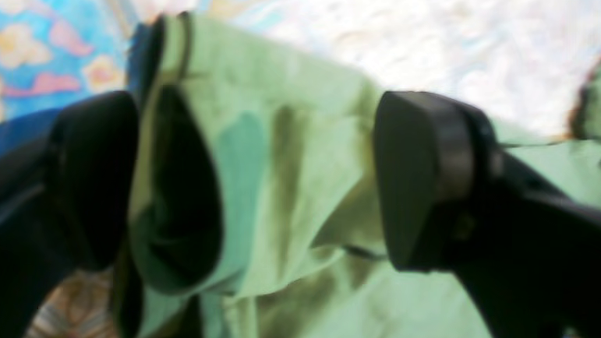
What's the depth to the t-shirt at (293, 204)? 7.2 in
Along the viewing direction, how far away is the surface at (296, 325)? 8.1 in
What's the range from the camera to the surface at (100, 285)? 6.0 in
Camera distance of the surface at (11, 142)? 5.1 in
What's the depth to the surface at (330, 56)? 8.1 in
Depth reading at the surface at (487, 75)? 11.7 in
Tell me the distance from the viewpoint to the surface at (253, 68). 6.9 in
